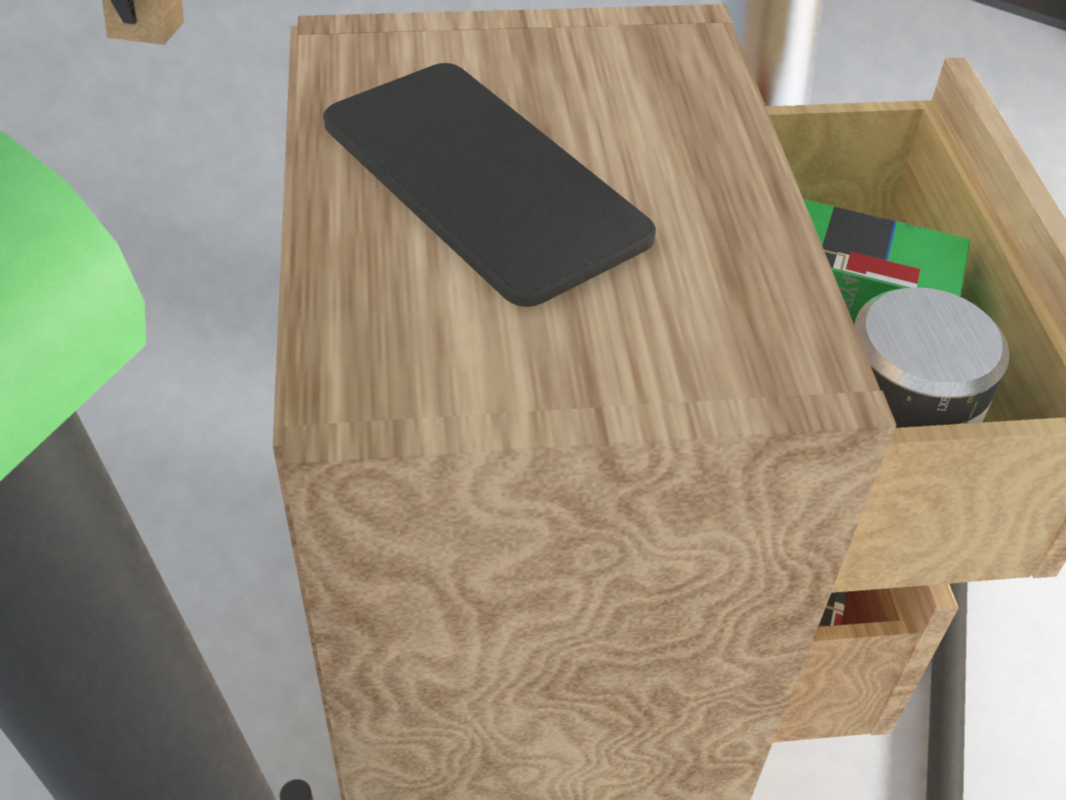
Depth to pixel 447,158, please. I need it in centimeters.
53.2
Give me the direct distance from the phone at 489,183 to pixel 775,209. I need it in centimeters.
12.4
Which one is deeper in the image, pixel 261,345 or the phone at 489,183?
pixel 261,345
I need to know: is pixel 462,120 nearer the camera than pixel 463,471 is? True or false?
False.
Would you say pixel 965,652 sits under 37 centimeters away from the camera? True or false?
False.
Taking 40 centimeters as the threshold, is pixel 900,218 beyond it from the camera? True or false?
True.
